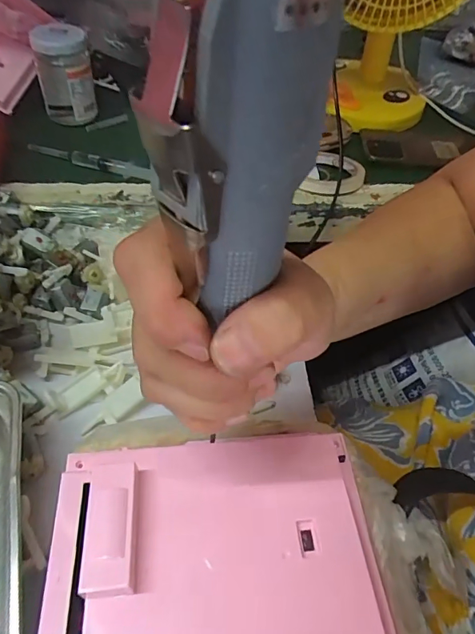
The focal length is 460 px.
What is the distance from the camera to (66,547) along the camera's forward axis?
0.718 feet

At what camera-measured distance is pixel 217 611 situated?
0.20 meters

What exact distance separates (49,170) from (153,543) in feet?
1.71

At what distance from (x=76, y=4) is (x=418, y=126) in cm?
66.4

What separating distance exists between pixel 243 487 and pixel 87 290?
0.22 metres

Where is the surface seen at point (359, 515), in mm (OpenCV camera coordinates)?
(63, 103, 238)

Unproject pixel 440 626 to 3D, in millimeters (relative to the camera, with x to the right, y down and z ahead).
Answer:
(123, 187, 277)

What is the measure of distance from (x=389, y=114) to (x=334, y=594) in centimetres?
57.9

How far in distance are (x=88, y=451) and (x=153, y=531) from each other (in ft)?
0.22

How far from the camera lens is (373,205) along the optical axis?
489mm

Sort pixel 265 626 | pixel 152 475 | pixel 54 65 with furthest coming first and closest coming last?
pixel 54 65 > pixel 152 475 > pixel 265 626

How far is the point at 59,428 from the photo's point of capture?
317 mm

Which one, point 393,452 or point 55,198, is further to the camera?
point 55,198

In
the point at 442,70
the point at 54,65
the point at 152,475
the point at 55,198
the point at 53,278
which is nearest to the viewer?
the point at 152,475

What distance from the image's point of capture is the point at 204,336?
0.15 meters

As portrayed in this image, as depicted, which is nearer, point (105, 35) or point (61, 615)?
point (61, 615)

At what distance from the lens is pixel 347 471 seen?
0.26m

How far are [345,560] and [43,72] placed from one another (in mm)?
566

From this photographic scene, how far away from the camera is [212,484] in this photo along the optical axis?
0.787 feet

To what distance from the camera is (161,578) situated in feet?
0.69

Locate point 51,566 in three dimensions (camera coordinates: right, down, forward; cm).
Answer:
(-8.7, 11.6, 21.3)

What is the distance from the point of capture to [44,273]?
0.37 meters

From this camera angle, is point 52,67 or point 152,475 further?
point 52,67
